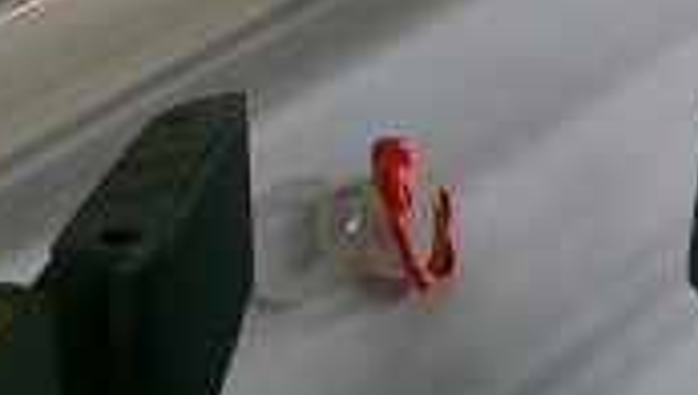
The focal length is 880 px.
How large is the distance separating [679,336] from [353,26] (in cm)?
7.9

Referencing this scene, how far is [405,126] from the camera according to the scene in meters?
0.151

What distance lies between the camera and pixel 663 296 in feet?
0.448

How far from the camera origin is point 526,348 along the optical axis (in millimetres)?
134

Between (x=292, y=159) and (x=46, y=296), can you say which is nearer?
(x=46, y=296)

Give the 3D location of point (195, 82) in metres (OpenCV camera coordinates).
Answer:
(-0.027, -0.021, 0.157)

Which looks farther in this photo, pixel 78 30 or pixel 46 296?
pixel 78 30

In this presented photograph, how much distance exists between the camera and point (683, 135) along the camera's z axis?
14.9 cm

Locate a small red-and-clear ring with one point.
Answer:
(377, 227)

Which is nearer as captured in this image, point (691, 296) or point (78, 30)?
point (691, 296)

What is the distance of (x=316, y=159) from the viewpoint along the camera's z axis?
14.9 cm

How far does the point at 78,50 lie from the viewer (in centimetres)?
16.0

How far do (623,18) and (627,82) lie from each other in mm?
15

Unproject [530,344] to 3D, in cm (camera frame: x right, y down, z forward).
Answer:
(2.8, 2.3, 13.4)

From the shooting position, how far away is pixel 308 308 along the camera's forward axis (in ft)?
0.454

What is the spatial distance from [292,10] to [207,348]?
0.091 m

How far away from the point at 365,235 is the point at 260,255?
0.056 ft

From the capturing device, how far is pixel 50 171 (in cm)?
15.0
